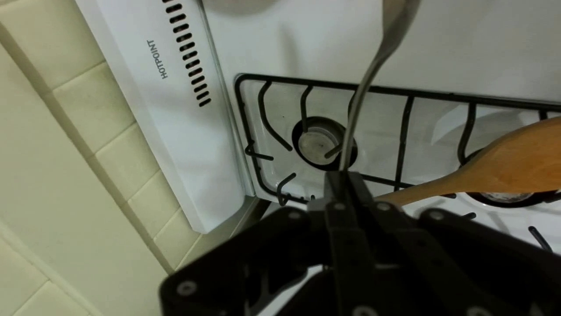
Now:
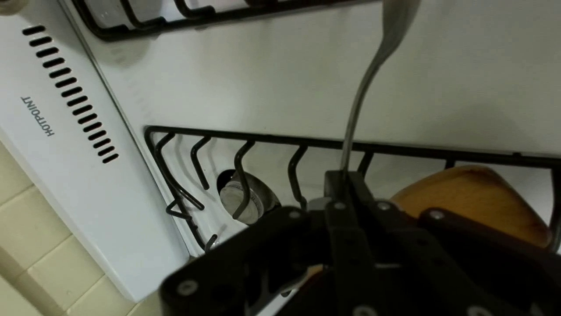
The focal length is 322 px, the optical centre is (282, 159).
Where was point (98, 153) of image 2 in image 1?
[196, 97]
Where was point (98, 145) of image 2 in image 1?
[197, 89]
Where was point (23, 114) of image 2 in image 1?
[146, 57]
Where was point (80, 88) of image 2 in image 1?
[190, 34]
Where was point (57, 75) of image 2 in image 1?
[175, 21]
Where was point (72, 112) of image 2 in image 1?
[182, 57]
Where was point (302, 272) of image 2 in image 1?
on the gripper
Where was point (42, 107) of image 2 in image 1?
[161, 51]
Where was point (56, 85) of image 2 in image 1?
[173, 30]
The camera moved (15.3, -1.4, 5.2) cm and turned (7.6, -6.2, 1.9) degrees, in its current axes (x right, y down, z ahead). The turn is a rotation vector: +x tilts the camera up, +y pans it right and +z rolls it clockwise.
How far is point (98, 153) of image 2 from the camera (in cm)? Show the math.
Same point in image 1: (196, 97)
Lens distortion: small
Without the rotation = (196, 97) rotated by (-7.6, 6.2, -1.9) degrees = (232, 144)
Disparity in x = 232 - 98 = 134 px
Pixels from centre = 232 - 282 = -50 px
Depth = (focal length * move right - pixels from centre * move ahead) / disparity = (322 * 15.3 - (-50) * 5.2) / 134 = (4926.6 - (-260)) / 134 = 5186.6 / 134 = 38.7 cm
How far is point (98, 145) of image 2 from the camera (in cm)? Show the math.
Same point in image 1: (197, 89)
Lens distortion: small
Without the rotation = (197, 89) rotated by (-7.6, 6.2, -1.9) degrees = (233, 136)
Disparity in x = 233 - 98 = 135 px
Pixels from centre = 233 - 282 = -49 px
Depth = (focal length * move right - pixels from centre * move ahead) / disparity = (322 * 15.3 - (-49) * 5.2) / 135 = (4926.6 - (-254.8)) / 135 = 5181.4 / 135 = 38.4 cm
